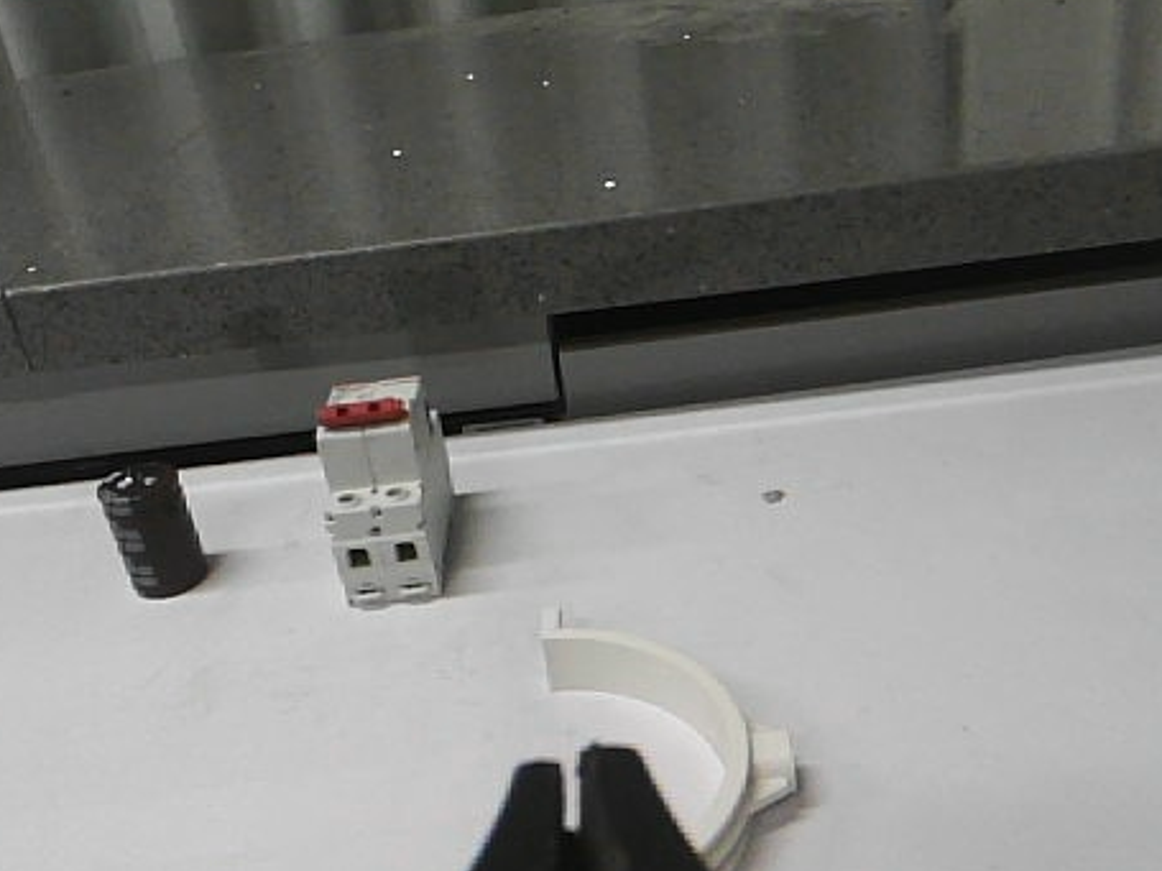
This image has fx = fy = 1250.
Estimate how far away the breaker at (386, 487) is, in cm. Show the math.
Physical size ≈ 8.2 cm
Endpoints: (375, 382), (399, 601)
Apparent size = √((399 - 375)² + (601 - 382)²) = 220 px
Depth = focal length · physical size / apparent size = 1250 · 8.2 / 220 = 46.6 cm
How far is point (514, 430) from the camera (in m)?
0.585
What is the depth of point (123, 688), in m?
0.446
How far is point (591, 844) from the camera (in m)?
0.096
